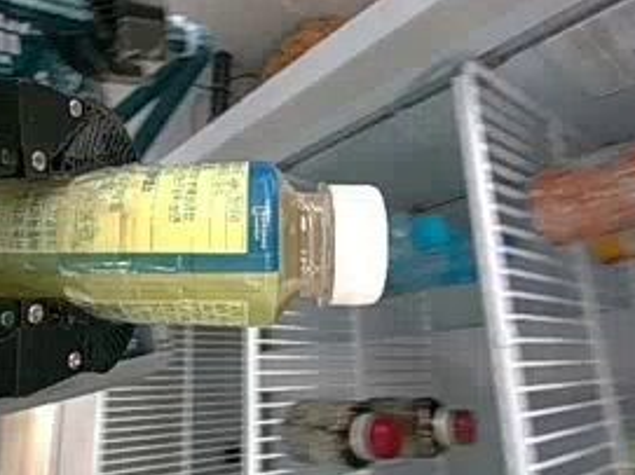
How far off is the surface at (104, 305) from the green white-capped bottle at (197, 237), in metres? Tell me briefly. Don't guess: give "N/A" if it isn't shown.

0.039 m or so.

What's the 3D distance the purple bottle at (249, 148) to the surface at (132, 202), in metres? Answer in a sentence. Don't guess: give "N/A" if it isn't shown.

N/A

